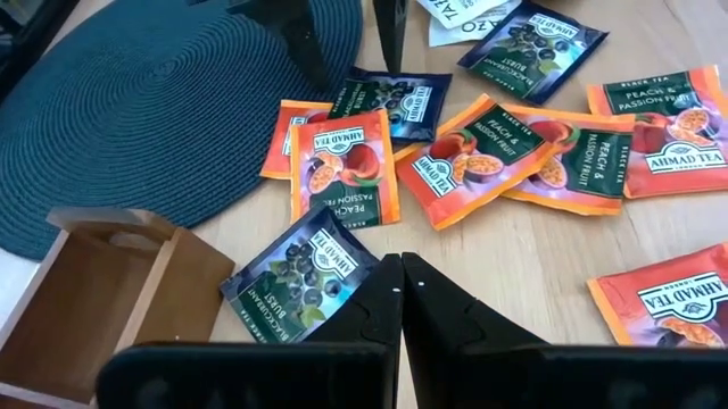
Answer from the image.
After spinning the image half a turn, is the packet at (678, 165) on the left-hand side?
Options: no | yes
yes
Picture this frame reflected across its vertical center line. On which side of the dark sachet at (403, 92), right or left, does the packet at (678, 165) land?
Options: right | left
left
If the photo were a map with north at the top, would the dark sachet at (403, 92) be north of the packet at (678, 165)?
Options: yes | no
yes
